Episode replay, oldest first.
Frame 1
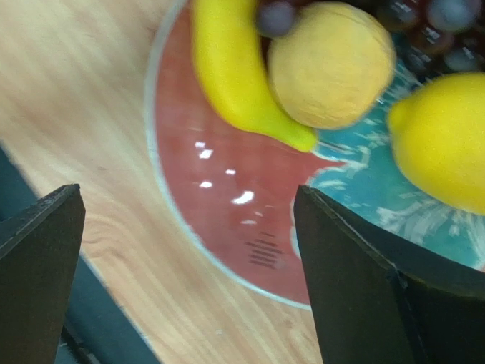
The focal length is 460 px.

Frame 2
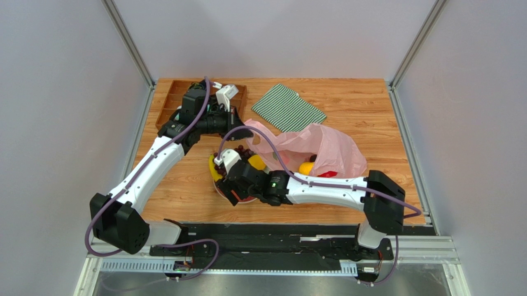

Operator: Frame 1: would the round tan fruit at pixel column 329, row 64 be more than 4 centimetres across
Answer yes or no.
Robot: yes
